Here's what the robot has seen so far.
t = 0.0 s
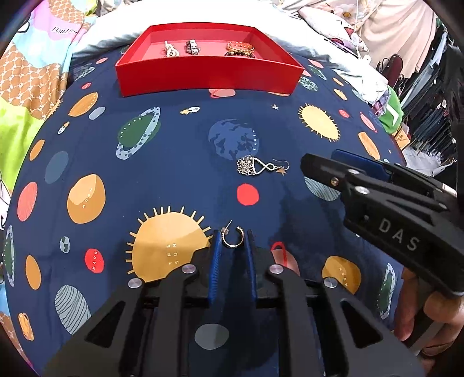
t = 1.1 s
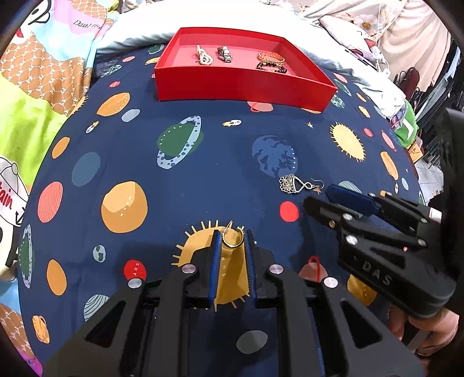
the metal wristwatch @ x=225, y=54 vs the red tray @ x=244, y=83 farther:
The metal wristwatch
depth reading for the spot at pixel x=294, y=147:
19 cm
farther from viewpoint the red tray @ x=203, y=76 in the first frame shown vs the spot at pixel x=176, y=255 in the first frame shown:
The red tray @ x=203, y=76 in the first frame shown
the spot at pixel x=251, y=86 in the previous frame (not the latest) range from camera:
21 cm
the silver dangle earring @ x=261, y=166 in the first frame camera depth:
16 cm
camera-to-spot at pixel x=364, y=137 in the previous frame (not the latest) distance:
23 cm
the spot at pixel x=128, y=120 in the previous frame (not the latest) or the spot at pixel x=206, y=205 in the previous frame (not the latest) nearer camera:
The spot at pixel x=206, y=205 in the previous frame (not the latest)
